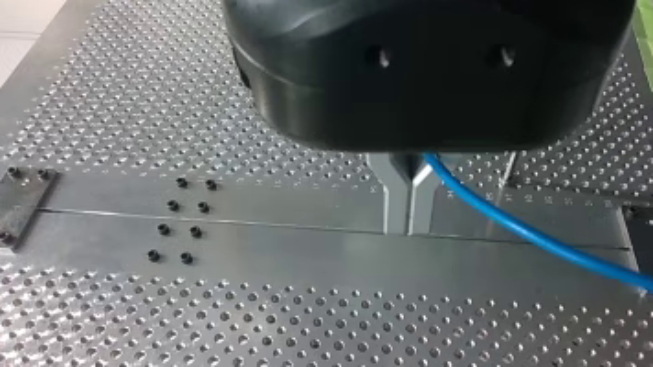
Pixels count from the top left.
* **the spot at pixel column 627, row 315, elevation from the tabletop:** 0 centimetres
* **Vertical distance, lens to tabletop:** 44 centimetres
